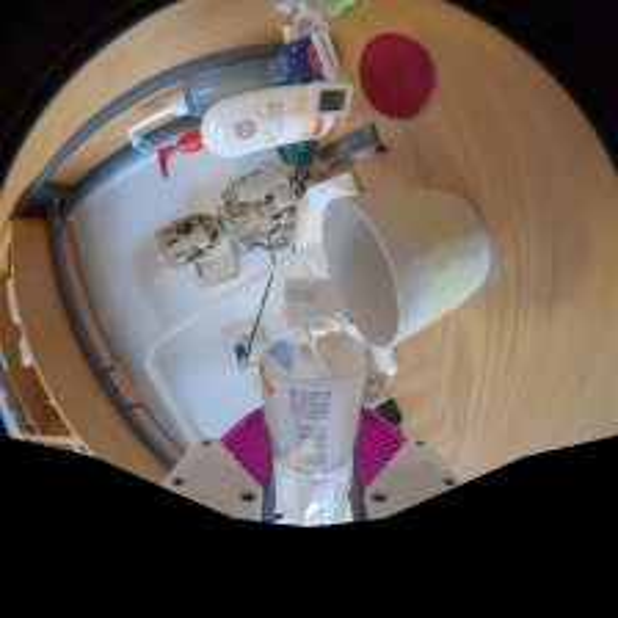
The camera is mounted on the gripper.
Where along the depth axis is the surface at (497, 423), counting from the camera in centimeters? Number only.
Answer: 14
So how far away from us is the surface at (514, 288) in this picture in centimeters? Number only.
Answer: 11
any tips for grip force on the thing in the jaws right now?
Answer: Keep the squeeze light, since the thin plastic can buckle.
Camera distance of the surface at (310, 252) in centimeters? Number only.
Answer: 26
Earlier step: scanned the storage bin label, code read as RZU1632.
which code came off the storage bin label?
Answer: RZU1632
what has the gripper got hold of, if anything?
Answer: a clear plastic bottle
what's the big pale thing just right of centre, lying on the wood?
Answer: a white cup
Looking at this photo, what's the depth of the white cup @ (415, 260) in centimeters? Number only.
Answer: 9
